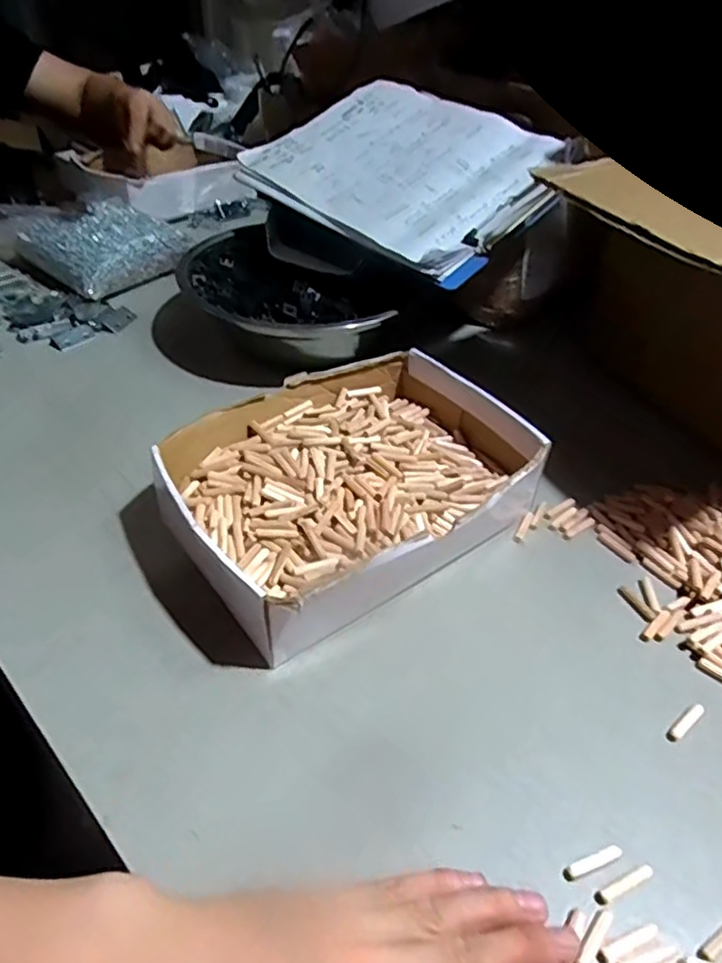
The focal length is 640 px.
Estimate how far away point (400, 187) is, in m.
0.635
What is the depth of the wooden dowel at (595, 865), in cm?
30.7
